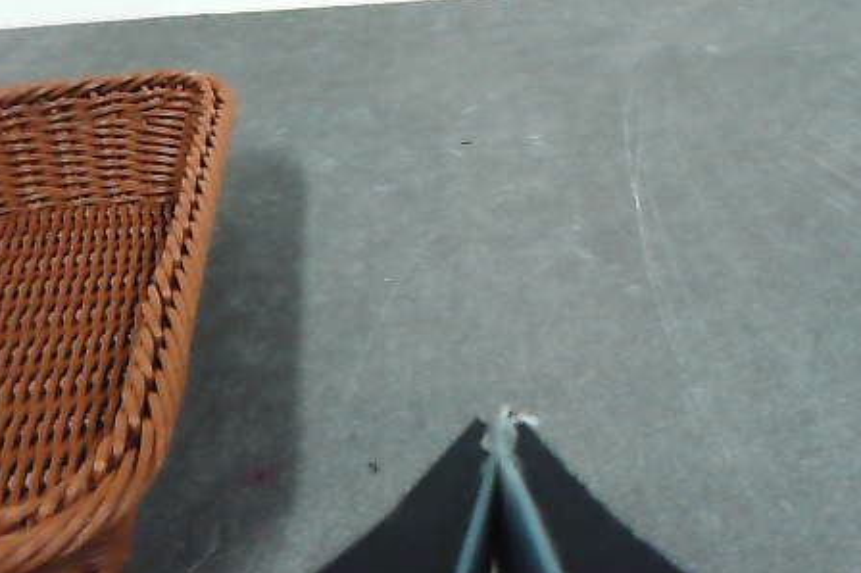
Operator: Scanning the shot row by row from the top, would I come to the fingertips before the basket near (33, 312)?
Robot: no
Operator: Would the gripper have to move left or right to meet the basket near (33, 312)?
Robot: left
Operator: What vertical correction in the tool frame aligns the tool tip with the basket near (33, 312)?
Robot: 2.7 inches down
